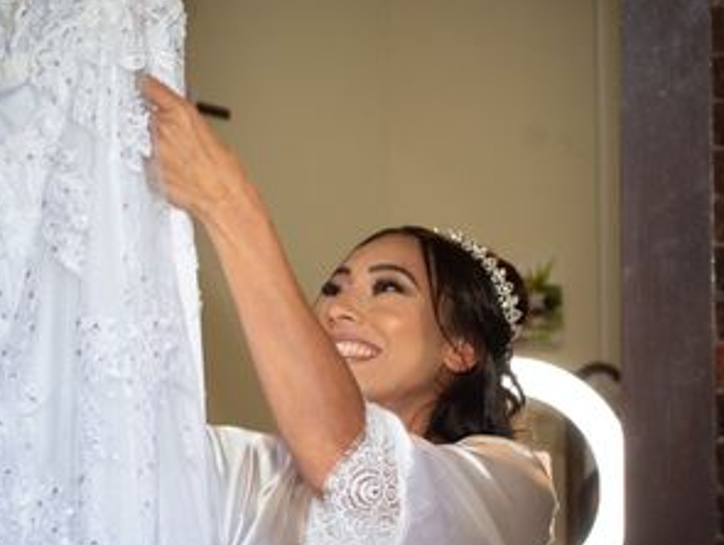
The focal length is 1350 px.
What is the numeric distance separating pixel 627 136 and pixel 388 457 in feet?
1.51

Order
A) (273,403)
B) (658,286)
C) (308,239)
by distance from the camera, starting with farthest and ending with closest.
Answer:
1. (308,239)
2. (273,403)
3. (658,286)

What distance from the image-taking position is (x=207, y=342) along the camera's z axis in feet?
11.6

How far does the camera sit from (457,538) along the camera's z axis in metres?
1.54

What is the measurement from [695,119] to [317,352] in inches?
17.9

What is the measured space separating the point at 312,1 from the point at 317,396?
2.65 m

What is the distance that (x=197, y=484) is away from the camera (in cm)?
134

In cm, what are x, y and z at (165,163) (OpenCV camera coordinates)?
(-20, -11, 140)

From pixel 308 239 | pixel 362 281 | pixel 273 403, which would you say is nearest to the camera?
pixel 273 403

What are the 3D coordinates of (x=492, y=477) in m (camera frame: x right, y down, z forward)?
(0.16, 0.25, 1.64)

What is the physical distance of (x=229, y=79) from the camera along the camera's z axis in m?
3.71

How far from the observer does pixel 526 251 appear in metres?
3.94

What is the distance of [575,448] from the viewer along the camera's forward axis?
11.9ft

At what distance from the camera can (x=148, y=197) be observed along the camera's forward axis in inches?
54.5

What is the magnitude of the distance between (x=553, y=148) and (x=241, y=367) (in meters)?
1.12

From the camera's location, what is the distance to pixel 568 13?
3.99m

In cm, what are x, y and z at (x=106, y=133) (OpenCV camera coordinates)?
(-26, -14, 137)

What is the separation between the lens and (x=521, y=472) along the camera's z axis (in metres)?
1.72

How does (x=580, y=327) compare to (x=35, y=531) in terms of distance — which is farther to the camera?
(x=580, y=327)

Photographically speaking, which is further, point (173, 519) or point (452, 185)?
point (452, 185)

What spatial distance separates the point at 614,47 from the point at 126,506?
9.49 ft

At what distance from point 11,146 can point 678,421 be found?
2.39 ft

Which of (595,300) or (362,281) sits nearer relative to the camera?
(362,281)
